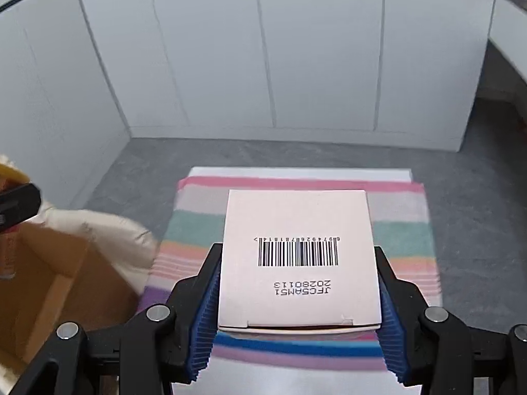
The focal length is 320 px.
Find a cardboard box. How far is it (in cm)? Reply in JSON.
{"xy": [79, 288], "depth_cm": 38.8}
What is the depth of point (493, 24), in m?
0.926
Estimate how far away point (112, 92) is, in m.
1.490
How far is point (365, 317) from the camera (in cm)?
8.6
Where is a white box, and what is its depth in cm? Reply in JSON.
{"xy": [298, 270], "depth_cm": 9.4}
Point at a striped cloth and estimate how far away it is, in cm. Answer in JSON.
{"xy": [398, 210], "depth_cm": 64.9}
